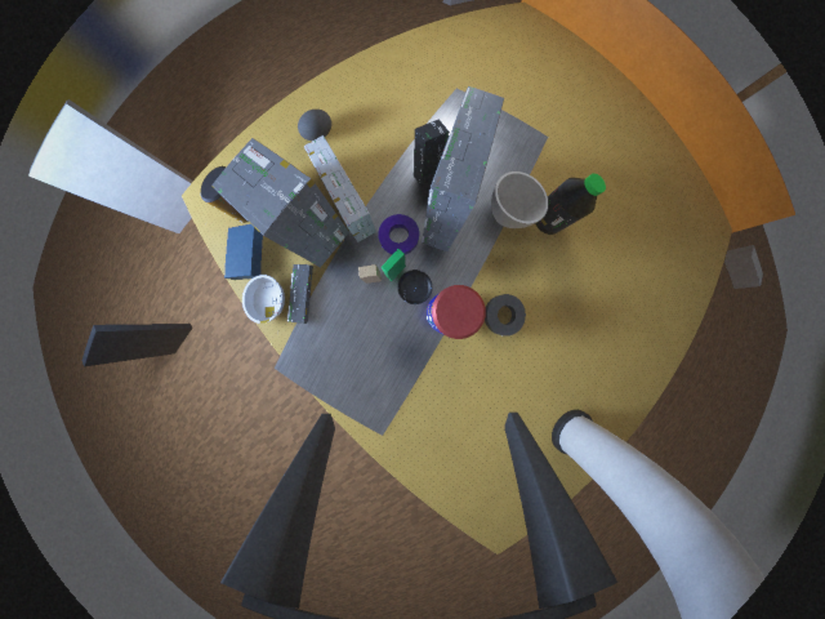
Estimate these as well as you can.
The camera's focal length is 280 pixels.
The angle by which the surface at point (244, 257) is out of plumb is 90°.
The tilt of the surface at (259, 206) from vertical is 90°.
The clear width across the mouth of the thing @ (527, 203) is 0.083 meters.
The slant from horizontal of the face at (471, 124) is 0°.
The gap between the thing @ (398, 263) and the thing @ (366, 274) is 0.009 meters.
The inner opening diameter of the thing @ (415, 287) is 0.054 meters.
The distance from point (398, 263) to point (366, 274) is 0.048 meters.
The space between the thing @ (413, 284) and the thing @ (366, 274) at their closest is 0.027 meters.
